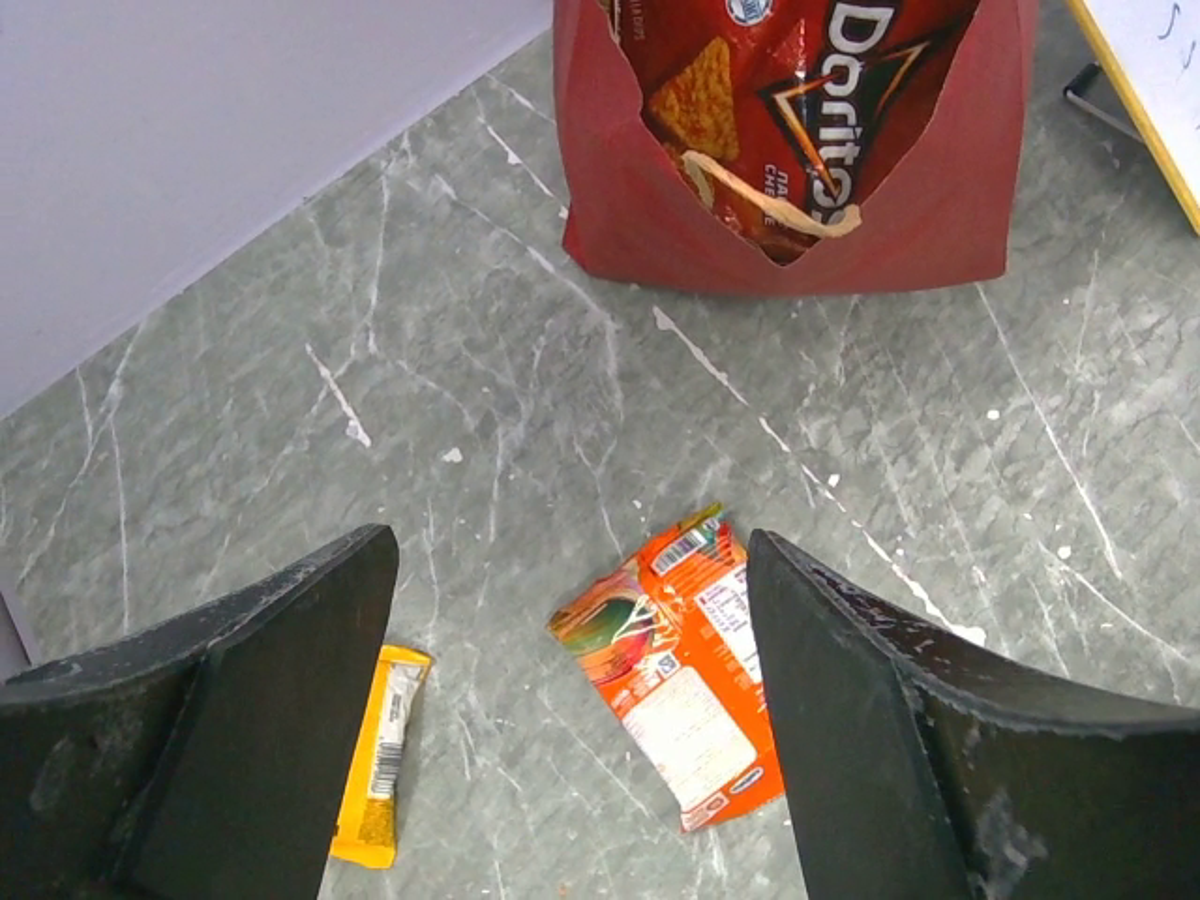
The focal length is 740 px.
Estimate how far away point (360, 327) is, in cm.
56.5
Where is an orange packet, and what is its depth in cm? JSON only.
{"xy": [660, 636], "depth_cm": 43.3}
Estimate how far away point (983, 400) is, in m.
0.479
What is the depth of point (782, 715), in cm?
11.8
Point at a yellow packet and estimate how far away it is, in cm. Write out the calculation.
Pixel: (364, 839)
Edge pixels: (360, 863), (410, 650)
Size in pixels = √((410 - 360)² + (863 - 650)²) = 219 px
Real size ≈ 12.7 cm
Depth = focal length · real size / size in pixels = 740 · 12.7 / 219 = 42.9 cm
